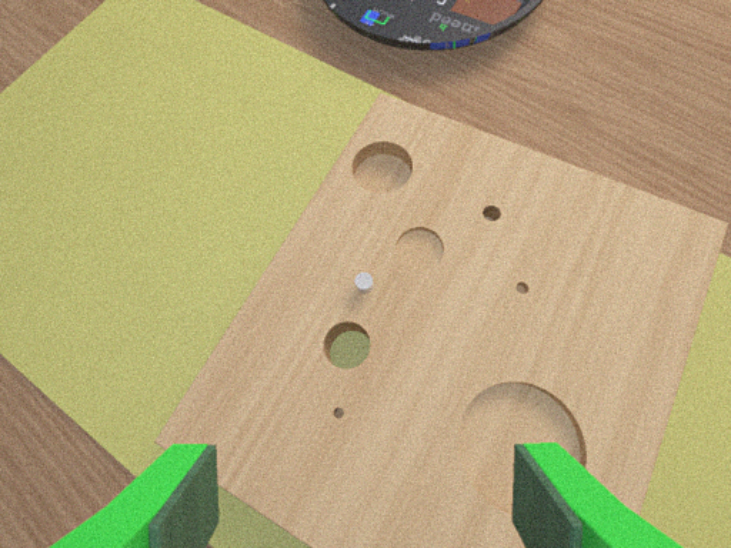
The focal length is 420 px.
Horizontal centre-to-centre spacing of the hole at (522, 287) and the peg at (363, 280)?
around 7 cm
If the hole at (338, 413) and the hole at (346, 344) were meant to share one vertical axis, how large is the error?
around 3 cm
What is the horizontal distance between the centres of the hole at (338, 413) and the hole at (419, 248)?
around 8 cm
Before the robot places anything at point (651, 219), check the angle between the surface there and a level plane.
around 0 degrees
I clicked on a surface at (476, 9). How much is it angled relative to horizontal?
around 0 degrees
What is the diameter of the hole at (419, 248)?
around 2 cm
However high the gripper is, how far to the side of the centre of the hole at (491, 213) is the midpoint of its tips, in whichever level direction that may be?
around 12 cm
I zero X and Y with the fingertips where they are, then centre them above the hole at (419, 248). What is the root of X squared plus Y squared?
around 9 cm
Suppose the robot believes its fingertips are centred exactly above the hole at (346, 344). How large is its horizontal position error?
around 5 cm
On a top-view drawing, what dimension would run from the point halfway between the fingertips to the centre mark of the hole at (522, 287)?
around 9 cm
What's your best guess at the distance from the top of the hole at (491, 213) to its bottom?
around 1 cm
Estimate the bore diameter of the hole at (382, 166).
around 3 cm
